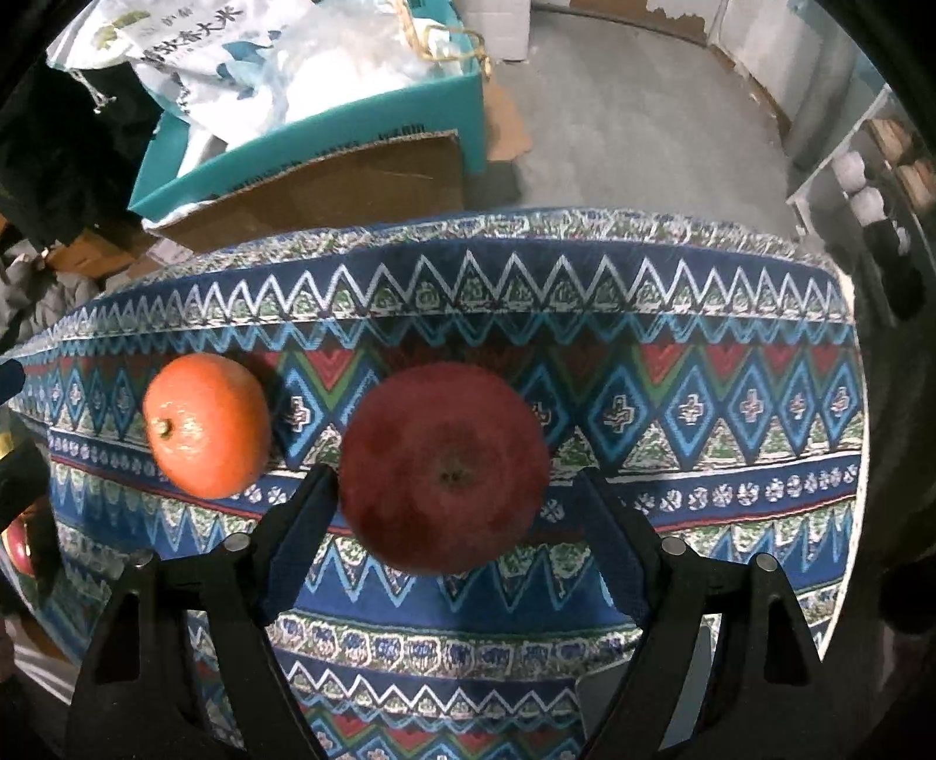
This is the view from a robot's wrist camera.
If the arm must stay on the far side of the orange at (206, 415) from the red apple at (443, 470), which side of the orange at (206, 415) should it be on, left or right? left
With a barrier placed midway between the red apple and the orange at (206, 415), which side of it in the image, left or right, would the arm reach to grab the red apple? right
